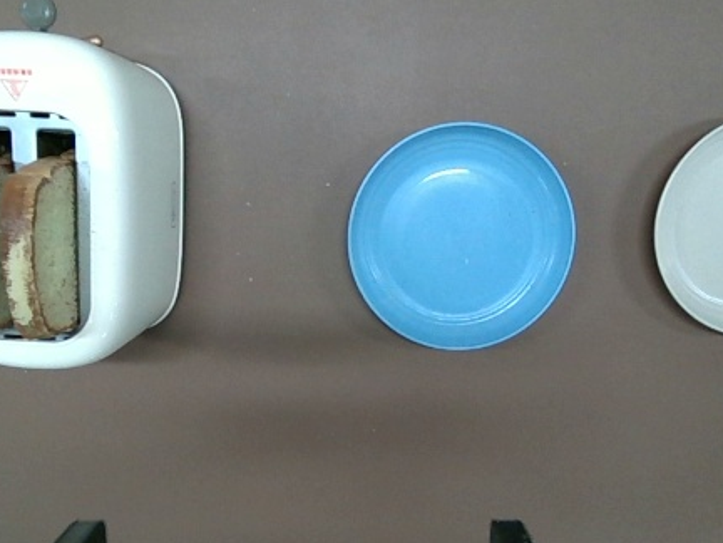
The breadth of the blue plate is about 7.8 inches.
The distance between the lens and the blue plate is 22.9 inches.
